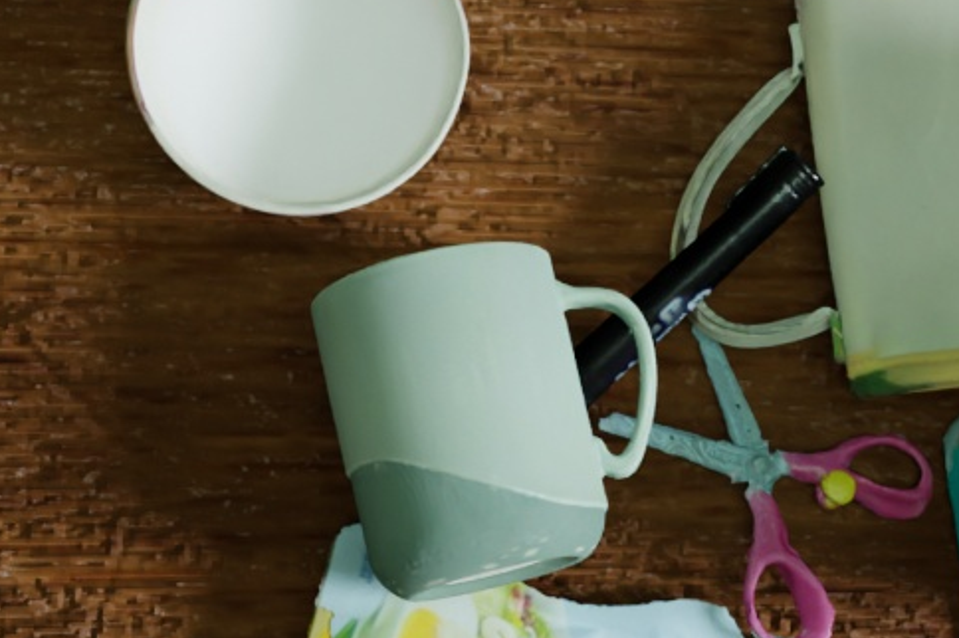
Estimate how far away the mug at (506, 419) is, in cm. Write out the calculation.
Opposite edges: (486, 241), (484, 588)
Actual size ≈ 11.9 cm
Apparent size = √((486 - 484)² + (588 - 241)²) = 347 px
Focal length ≈ 1820 px
Depth = focal length × actual size / apparent size = 1820 × 11.9 / 347 = 62.4 cm
